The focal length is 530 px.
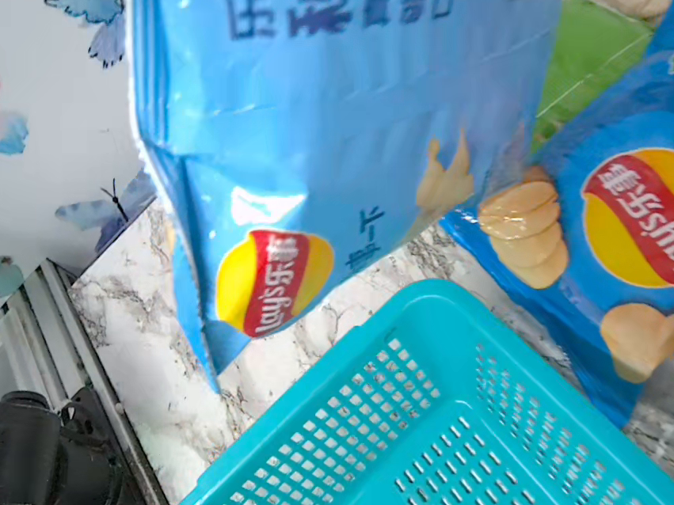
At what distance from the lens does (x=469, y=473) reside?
0.37 m

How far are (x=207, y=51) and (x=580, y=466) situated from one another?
28.3 cm

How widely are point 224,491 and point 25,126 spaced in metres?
0.47

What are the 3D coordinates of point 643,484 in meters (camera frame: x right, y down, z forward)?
(0.140, 0.100, 0.246)

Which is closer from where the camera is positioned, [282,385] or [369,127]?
[369,127]

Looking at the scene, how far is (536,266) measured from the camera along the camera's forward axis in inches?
13.02

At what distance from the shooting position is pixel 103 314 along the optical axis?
1.924 feet

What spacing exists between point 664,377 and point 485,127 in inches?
10.01

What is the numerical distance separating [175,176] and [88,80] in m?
0.55

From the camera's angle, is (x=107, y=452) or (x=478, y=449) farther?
(x=107, y=452)

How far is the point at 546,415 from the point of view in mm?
293

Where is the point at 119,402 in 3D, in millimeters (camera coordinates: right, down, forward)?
(-218, 141, 520)

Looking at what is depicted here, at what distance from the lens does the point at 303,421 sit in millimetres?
330

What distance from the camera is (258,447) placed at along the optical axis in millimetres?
322

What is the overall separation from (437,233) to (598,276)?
16.1 cm

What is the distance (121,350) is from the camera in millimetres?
553

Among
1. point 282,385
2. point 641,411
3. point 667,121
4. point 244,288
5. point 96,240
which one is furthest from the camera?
point 96,240

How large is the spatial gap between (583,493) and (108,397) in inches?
16.98

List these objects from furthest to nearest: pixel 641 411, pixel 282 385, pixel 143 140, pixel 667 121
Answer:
1. pixel 282 385
2. pixel 641 411
3. pixel 667 121
4. pixel 143 140

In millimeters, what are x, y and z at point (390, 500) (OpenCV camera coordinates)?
(38, 166, 376)

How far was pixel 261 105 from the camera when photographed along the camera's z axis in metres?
0.13

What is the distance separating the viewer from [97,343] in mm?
568

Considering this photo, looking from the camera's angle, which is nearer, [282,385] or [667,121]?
[667,121]
